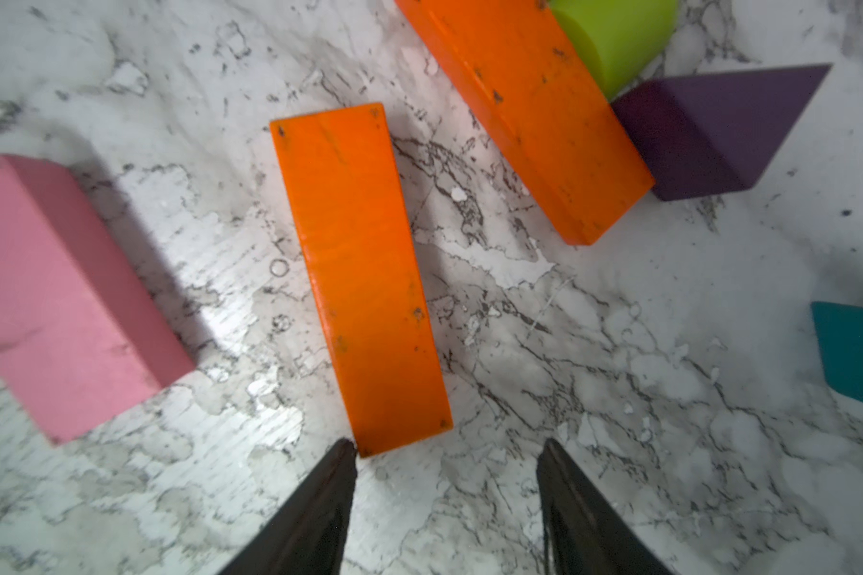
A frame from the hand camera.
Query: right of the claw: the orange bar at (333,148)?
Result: No.
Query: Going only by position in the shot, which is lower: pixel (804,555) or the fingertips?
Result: Pixel (804,555).
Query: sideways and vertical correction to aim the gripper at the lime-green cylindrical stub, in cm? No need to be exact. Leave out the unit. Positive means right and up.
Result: (5, 11)
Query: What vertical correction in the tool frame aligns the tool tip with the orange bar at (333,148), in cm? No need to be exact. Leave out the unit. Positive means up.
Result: 8
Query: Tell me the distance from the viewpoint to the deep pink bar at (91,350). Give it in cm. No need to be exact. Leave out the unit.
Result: 8
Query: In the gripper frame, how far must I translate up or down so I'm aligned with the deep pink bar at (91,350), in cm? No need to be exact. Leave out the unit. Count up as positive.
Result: 4
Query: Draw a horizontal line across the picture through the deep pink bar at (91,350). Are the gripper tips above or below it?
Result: Below.
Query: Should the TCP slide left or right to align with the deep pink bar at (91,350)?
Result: left
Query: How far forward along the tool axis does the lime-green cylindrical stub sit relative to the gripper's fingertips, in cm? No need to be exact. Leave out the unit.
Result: 5
